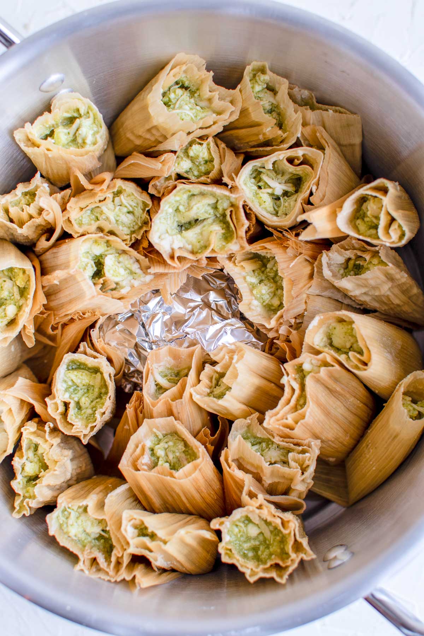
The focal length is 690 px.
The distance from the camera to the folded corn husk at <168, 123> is 38 cm.
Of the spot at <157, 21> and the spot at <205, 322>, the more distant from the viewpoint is the spot at <205, 322>.
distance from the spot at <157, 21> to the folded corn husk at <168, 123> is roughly 5 cm
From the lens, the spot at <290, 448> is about 38 cm away.
